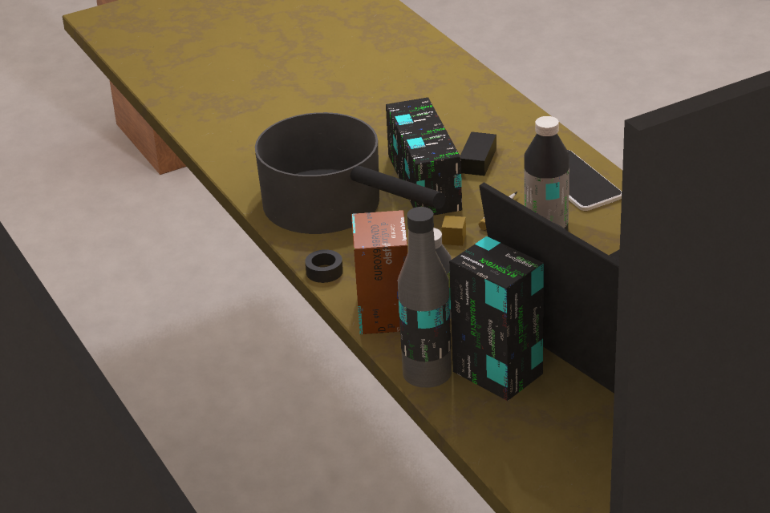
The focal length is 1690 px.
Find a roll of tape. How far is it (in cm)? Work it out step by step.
Pixel: (323, 272)
Endpoints: (305, 267), (342, 264)
Span in the image = √((342 - 305)² + (267 - 264)²) = 37 px
Physical span ≈ 4.8 cm
Distance from the camera = focal length · physical span / span in the image = 1690 · 4.8 / 37 = 219.2 cm
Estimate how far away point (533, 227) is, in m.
1.948
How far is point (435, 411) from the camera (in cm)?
199.9
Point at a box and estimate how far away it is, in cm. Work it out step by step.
Pixel: (378, 268)
Endpoints: (378, 212), (386, 331)
Span in the image = √((386 - 378)² + (331 - 212)²) = 119 px
Physical span ≈ 15.0 cm
Distance from the camera = focal length · physical span / span in the image = 1690 · 15.0 / 119 = 213.0 cm
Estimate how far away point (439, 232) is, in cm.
209.0
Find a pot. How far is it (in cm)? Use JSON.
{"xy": [321, 155], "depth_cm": 243.7}
